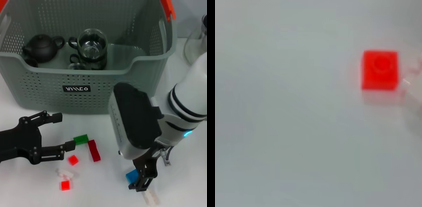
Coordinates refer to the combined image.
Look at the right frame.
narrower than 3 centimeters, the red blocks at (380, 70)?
Yes
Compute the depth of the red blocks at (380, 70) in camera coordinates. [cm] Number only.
23.4
